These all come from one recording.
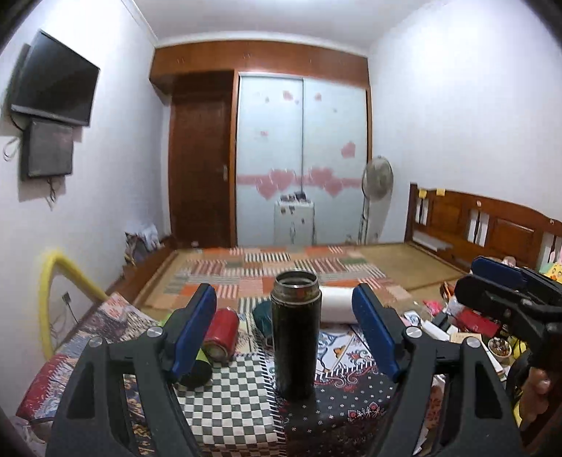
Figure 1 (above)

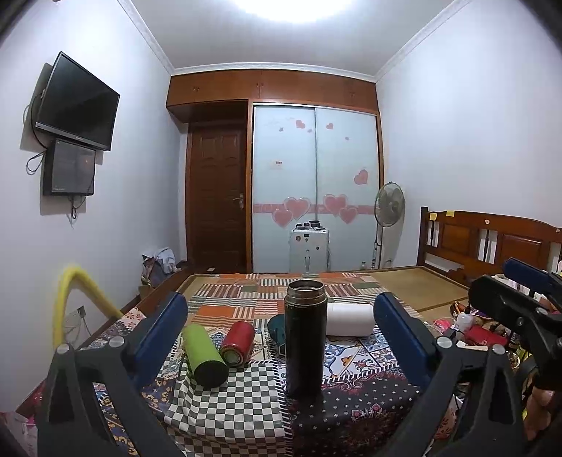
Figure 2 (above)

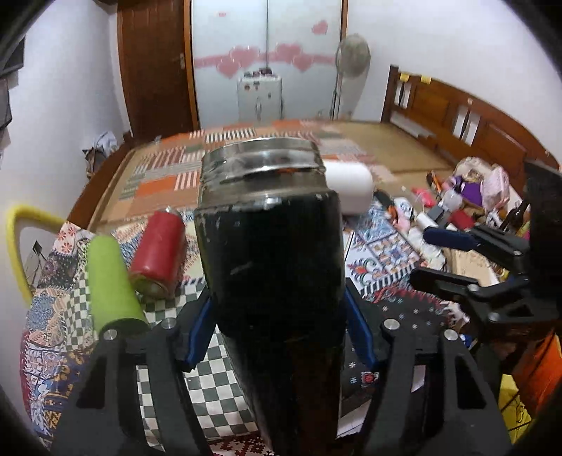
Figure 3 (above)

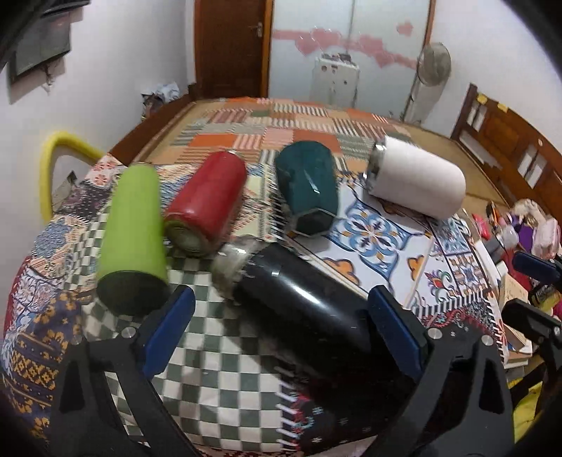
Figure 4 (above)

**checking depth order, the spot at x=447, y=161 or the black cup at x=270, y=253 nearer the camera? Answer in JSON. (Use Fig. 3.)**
{"estimate": "black cup at x=270, y=253"}

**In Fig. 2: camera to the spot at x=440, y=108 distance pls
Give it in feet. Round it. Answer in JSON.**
{"estimate_ft": 4}

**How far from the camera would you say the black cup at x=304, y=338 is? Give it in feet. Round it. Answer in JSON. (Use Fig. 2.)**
{"estimate_ft": 1}

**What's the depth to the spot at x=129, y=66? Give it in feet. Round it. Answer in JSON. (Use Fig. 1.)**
{"estimate_ft": 4}

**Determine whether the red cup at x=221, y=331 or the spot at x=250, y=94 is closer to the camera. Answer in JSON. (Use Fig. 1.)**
{"estimate": "red cup at x=221, y=331"}

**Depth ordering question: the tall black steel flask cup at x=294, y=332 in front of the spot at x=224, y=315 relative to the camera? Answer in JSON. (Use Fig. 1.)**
{"estimate": true}

